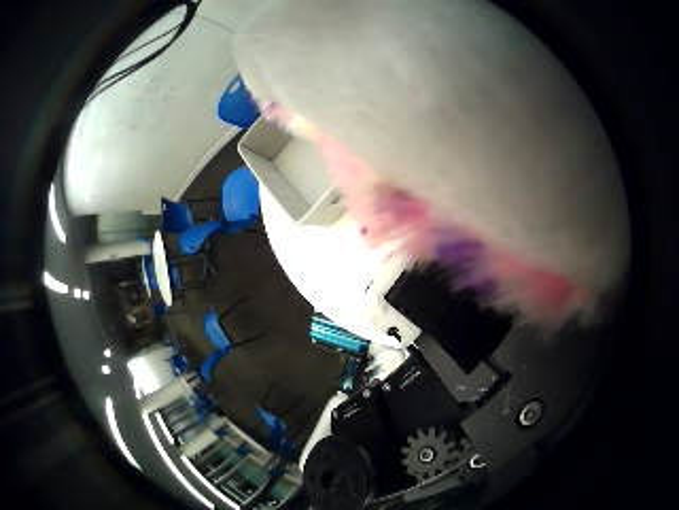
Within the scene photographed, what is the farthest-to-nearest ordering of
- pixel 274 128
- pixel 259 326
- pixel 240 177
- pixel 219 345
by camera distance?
pixel 259 326 > pixel 219 345 > pixel 240 177 > pixel 274 128

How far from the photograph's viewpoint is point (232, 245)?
1829 millimetres

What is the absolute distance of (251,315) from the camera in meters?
1.815

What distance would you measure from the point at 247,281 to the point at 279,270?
55.0 centimetres

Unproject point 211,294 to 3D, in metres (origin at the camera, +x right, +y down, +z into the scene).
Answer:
(-2.061, 0.693, 2.145)

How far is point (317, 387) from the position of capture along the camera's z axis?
1603 millimetres

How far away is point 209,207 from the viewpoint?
6.435ft

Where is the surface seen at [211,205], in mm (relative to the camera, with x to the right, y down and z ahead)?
(-1870, -695, 1936)

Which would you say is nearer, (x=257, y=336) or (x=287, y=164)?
(x=287, y=164)

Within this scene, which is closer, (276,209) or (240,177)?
(276,209)

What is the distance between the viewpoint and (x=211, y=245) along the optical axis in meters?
2.026

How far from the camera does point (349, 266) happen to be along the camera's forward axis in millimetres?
442

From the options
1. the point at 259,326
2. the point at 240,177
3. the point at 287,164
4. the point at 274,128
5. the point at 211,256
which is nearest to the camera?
the point at 274,128

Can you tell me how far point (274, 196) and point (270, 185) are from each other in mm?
48

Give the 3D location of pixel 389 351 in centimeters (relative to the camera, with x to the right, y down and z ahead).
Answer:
(15.1, 28.8, 40.5)

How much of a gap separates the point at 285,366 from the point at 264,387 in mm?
970

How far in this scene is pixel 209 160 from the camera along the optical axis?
194.5 cm

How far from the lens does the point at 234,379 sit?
2.290 m

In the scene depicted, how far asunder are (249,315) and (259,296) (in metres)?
0.399

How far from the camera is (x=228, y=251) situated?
187.2cm

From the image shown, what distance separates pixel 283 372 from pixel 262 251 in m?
1.625

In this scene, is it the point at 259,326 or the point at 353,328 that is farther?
the point at 259,326

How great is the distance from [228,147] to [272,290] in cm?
214.9
